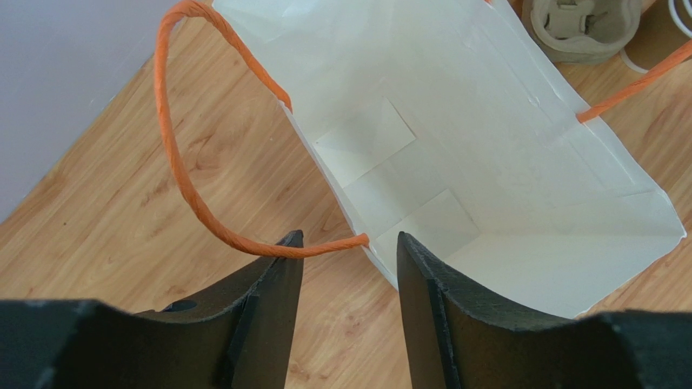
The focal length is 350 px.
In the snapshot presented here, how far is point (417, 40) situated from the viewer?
0.26 metres

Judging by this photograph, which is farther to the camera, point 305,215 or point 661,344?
point 305,215

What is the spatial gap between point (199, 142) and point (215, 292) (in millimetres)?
412

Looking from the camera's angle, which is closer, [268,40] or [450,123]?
[268,40]

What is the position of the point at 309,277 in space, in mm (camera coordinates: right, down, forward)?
(-50, 97, 427)

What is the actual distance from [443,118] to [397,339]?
0.859ft

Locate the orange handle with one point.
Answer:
[175, 162]

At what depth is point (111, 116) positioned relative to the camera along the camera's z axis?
1.515ft

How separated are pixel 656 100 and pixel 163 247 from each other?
0.63 meters

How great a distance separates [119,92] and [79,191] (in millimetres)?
142

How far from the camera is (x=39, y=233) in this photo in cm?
45.8

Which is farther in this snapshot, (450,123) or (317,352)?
(317,352)

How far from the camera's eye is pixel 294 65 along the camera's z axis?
250 millimetres

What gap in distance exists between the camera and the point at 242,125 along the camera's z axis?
0.45m

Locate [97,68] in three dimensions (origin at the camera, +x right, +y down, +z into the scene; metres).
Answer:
(-0.304, -0.155, 0.415)

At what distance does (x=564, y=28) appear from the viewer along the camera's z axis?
39.5 centimetres

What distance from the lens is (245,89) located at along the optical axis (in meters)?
0.45

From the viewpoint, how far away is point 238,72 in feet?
1.49
